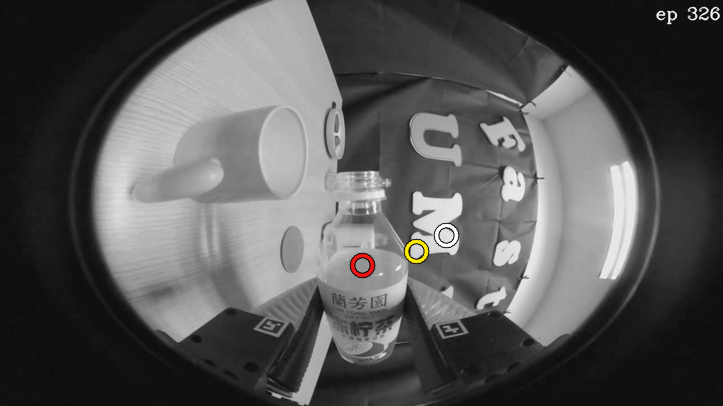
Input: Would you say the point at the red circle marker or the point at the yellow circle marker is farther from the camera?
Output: the point at the yellow circle marker
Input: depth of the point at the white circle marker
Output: 86.1 centimetres
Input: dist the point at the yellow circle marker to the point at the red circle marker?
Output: 82.6 centimetres
